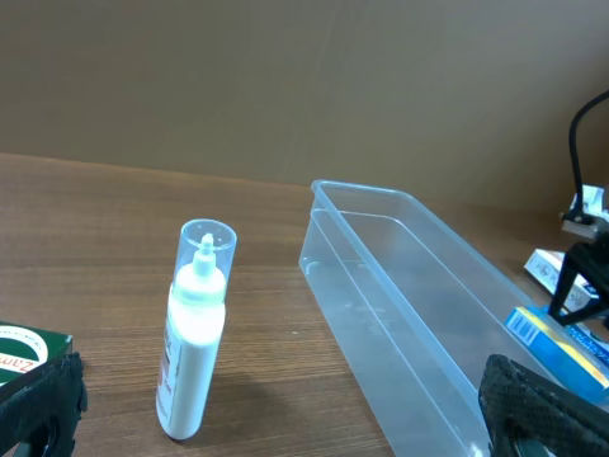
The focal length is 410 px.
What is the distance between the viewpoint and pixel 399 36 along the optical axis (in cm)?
59.9

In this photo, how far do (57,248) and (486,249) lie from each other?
0.60m

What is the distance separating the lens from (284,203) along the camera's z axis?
0.61 meters

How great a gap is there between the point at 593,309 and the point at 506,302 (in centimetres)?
9.1

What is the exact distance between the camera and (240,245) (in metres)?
0.48

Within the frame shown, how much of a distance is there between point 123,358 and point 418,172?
60.1 cm

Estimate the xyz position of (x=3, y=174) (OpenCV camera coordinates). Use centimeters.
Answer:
(-35.4, -6.3, 46.3)

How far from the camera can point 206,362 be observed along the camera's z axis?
0.22m

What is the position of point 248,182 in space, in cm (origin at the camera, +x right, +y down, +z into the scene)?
(-8.9, -7.2, 64.1)

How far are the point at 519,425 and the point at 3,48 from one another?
58.9cm

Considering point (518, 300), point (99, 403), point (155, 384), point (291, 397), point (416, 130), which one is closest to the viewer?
point (99, 403)

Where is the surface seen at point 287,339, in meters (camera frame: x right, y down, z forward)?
(-0.016, 0.099, 0.365)

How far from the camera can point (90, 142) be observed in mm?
538

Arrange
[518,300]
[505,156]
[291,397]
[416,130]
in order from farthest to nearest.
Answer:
[505,156]
[416,130]
[518,300]
[291,397]

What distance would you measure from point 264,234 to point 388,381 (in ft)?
0.84

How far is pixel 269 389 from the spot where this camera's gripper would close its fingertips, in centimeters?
23.6

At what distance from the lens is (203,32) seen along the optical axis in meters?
0.51

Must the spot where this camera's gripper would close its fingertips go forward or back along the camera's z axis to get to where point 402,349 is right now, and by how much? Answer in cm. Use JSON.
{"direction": "forward", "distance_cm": 19.5}

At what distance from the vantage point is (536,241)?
76.6 cm

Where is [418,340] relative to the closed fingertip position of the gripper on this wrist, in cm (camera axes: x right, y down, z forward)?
(8.0, 4.0, 18.0)

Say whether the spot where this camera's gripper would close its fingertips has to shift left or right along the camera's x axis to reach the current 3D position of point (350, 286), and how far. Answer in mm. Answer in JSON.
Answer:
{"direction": "right", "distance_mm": 45}

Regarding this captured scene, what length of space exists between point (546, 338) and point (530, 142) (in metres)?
0.59

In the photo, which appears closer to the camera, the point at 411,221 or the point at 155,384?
the point at 155,384

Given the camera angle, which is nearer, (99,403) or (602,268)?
(99,403)

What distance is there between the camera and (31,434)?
0.247 feet

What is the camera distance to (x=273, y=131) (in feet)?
2.03

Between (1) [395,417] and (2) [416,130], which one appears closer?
(1) [395,417]
